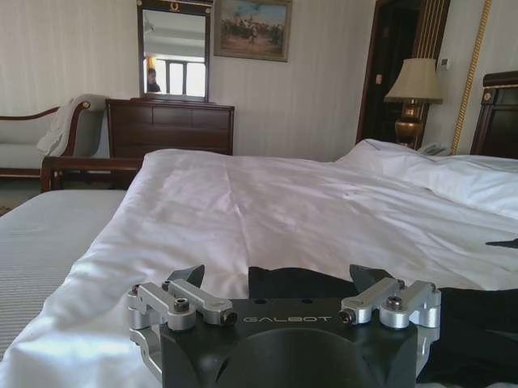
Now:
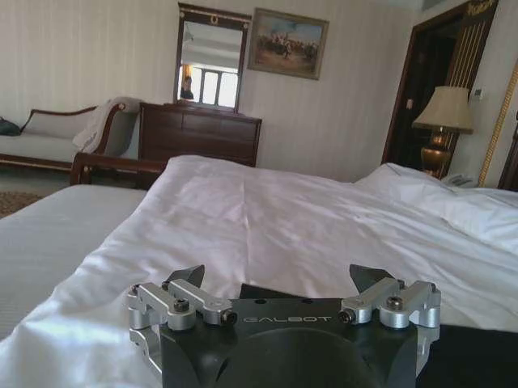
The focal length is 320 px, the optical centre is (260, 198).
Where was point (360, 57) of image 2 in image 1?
[326, 36]
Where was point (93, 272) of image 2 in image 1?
[86, 279]
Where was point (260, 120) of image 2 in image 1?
[232, 107]
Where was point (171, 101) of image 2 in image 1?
[138, 95]
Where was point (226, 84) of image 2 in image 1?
[193, 73]
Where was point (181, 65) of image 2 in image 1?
[145, 58]
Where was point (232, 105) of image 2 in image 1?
[202, 94]
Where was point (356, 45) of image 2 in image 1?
[321, 24]
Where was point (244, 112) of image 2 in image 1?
[214, 101]
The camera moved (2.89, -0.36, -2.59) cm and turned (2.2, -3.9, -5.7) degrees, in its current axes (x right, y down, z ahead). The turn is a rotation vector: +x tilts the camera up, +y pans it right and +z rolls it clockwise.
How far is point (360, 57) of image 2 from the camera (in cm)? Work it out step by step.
Match in image 1: (326, 36)
Lens distortion: small
Corrected for the turn = (326, 36) rotated by (-2.2, 3.9, 5.7) degrees = (363, 57)
Disparity in x = 363 − 360 = 3 px, too small to triangulate
Depth ≈ 353.4 cm
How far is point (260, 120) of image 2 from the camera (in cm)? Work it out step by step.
Match in image 1: (232, 107)
Lens distortion: small
Corrected for the turn = (232, 107) rotated by (-2.2, 3.9, 5.7) degrees = (262, 119)
Disparity in x = 262 − 260 = 2 px, too small to triangulate
Depth ≈ 314.4 cm
